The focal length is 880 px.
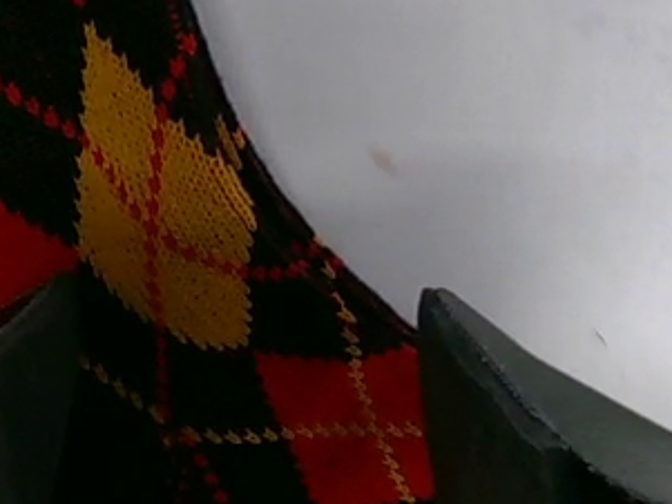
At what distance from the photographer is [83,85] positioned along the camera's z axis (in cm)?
13.2

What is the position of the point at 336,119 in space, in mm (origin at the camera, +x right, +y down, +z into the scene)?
(0, -24, 158)

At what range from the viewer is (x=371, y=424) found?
16.4 centimetres

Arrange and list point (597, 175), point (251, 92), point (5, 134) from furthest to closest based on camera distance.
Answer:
point (597, 175)
point (251, 92)
point (5, 134)

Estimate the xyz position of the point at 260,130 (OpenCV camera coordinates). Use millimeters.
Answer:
(-14, -22, 155)

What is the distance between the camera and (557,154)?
0.573 ft

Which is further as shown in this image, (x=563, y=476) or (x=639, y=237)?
(x=639, y=237)

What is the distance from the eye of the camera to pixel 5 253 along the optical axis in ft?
0.444

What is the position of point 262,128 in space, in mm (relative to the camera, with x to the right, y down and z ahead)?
(-13, -22, 155)

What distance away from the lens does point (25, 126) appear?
0.131m

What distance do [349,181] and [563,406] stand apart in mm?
78

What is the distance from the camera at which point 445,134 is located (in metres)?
0.166

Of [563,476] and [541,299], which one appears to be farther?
[541,299]

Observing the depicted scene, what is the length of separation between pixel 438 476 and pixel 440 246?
54mm

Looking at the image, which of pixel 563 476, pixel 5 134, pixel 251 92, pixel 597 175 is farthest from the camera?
pixel 597 175

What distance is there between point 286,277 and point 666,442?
7.9 centimetres

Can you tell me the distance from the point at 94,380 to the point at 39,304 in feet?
0.077

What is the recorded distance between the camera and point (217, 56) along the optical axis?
14.8cm

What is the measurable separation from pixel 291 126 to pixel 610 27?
0.218 ft

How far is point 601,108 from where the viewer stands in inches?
6.89

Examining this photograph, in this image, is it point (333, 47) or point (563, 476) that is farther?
point (333, 47)

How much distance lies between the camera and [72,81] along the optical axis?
0.132 m

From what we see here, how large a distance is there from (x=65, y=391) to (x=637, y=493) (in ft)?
0.329
